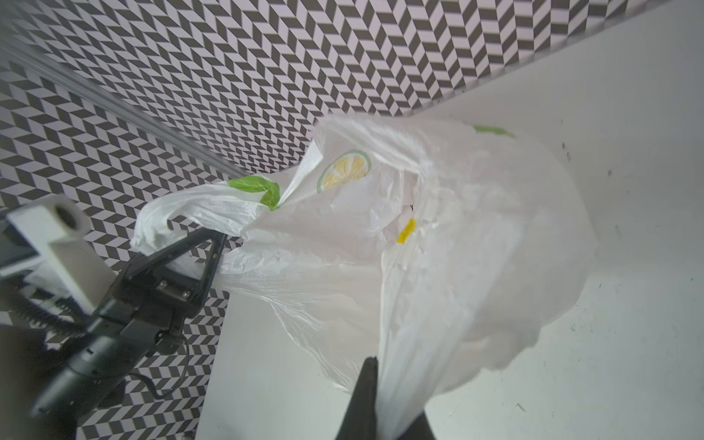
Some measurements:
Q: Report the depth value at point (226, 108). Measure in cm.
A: 60.6
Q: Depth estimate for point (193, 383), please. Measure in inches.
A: 27.2
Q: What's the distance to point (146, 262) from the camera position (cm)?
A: 22.0
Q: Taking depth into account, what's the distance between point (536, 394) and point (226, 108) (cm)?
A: 78.2
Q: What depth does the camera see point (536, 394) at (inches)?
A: 11.5
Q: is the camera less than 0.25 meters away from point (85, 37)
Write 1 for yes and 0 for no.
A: 0
